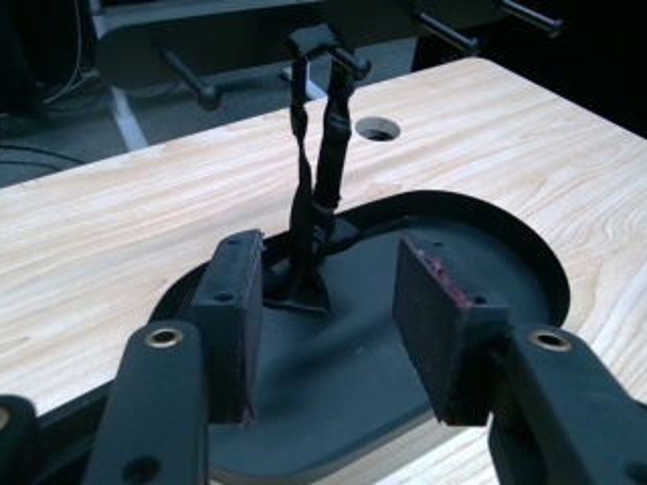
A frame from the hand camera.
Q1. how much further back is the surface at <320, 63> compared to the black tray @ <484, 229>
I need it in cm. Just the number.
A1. 164.4

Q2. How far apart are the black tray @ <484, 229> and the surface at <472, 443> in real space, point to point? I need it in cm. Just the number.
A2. 17.9

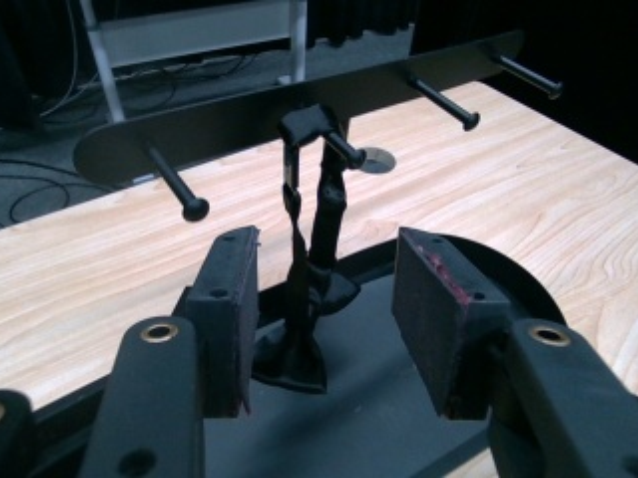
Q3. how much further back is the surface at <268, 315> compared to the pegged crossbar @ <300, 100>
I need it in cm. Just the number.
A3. 13.8

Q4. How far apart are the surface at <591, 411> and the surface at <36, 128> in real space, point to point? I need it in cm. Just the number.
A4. 162.1

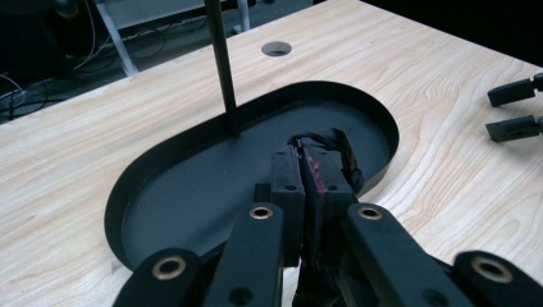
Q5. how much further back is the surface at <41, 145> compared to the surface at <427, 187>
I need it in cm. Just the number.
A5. 5.5

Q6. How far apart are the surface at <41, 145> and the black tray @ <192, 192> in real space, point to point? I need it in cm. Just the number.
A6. 20.8

